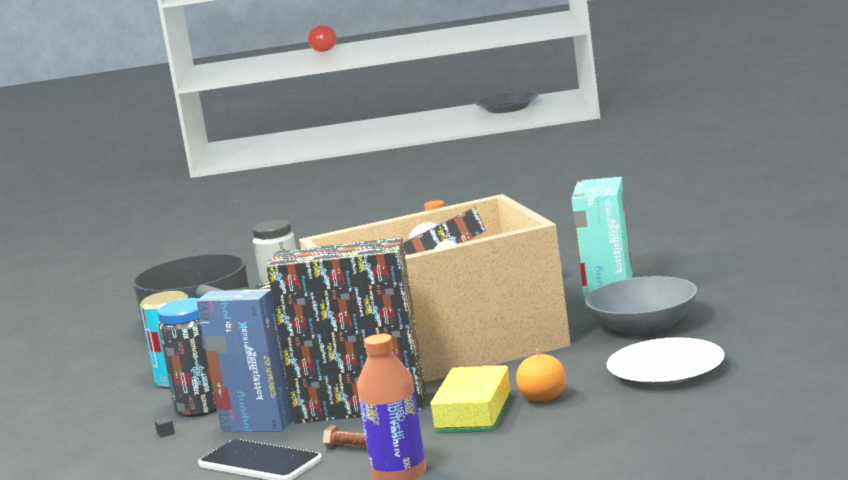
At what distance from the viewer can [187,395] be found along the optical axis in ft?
6.929

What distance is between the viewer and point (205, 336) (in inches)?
79.76

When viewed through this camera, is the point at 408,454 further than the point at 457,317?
No

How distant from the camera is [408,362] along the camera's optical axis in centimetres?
201.6

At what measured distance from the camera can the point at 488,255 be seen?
2115mm

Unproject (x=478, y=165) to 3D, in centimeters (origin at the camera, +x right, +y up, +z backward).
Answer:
(10.8, 14.7, -323.0)

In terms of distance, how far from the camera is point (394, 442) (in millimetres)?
1823

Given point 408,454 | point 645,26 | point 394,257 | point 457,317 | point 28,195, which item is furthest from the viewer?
point 645,26

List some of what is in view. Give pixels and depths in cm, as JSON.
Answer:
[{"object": "phone", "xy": [260, 460], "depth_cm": 193.5}, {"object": "box", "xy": [601, 232], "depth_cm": 227.9}]

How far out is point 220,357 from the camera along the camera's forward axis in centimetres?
202.8

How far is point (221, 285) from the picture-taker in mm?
2382

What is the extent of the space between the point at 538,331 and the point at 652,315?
0.152 metres

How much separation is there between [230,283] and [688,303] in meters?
0.677

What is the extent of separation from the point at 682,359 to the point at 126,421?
728 millimetres

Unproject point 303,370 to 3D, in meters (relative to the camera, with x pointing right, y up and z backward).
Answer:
(-0.150, -0.162, -2.030)

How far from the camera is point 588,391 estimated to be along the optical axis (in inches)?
79.43

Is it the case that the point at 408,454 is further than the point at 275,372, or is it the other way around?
the point at 275,372

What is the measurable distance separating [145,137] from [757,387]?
235.1 cm
